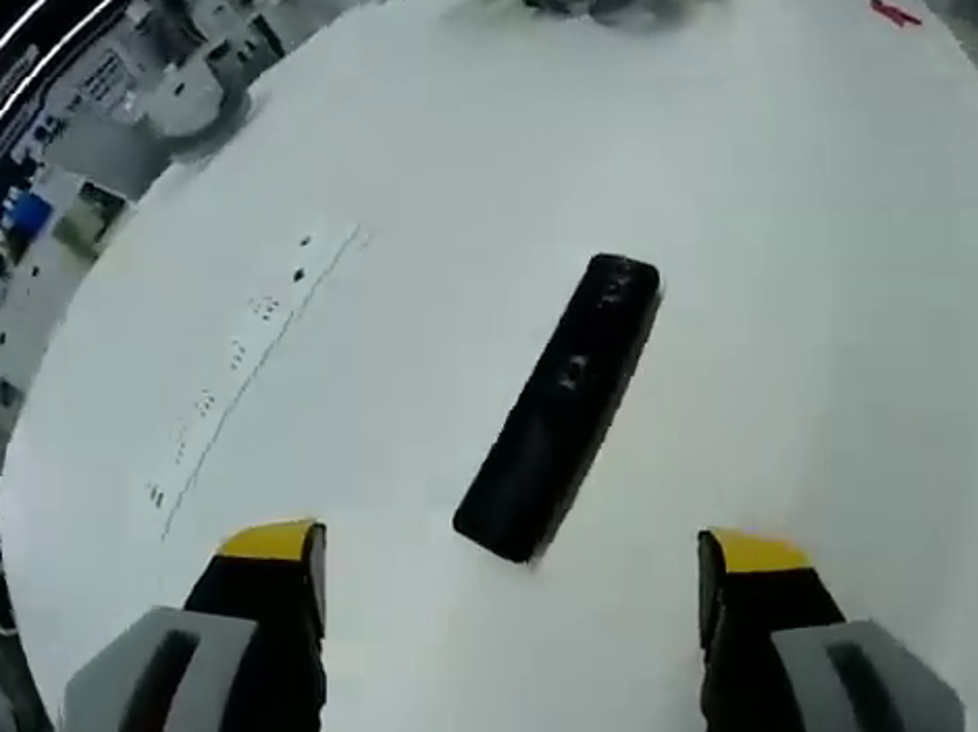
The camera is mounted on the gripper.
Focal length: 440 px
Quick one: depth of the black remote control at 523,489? 175 mm
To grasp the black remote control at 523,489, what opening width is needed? 42 mm
